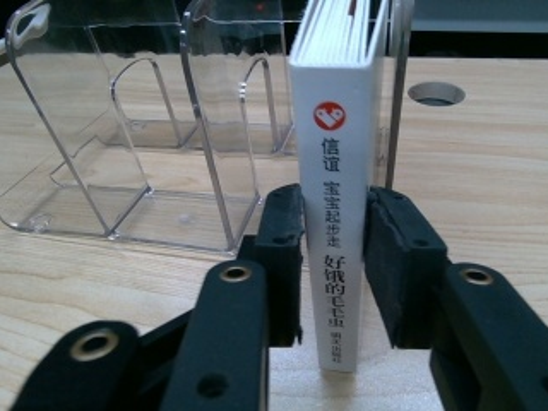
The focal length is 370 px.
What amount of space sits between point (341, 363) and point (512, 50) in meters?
1.999

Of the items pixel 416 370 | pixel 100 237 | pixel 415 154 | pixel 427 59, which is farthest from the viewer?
pixel 427 59

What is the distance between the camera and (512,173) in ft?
0.774

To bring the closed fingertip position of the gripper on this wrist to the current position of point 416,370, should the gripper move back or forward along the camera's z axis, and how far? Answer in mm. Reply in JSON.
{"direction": "forward", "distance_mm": 42}

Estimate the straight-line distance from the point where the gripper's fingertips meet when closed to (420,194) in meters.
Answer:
0.144

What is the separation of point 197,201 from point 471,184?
182 millimetres

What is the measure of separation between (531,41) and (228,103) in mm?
1969

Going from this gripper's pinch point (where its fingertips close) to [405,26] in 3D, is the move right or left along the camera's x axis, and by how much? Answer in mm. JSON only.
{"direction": "right", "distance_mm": 24}

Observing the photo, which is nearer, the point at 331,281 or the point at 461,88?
the point at 331,281

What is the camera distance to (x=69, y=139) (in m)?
0.195

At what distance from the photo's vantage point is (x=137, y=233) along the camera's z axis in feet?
0.785

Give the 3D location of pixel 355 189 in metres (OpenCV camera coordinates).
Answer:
(0.019, -0.004, 0.086)

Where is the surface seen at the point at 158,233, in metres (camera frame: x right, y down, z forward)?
(-0.071, 0.018, 0.237)

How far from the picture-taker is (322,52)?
73mm

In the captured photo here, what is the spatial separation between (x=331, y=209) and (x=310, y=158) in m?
0.015

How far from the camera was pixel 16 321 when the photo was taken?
20.4 cm

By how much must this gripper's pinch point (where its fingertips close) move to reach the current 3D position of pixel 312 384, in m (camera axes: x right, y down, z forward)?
(-0.002, 0.069, 0.045)

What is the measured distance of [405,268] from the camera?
7.2cm

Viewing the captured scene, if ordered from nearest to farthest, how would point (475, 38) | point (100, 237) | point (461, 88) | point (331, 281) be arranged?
point (331, 281) < point (100, 237) < point (461, 88) < point (475, 38)

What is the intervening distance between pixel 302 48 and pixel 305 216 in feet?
0.129

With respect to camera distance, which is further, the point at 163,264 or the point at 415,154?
the point at 415,154

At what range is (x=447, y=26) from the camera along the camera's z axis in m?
1.565

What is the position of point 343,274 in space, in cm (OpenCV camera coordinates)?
(2.0, 2.0, 10.5)

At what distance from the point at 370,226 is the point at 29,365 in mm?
180

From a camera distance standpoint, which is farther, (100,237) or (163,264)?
(100,237)

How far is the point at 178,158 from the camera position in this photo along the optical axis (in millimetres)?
301

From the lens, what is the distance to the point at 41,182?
282 millimetres
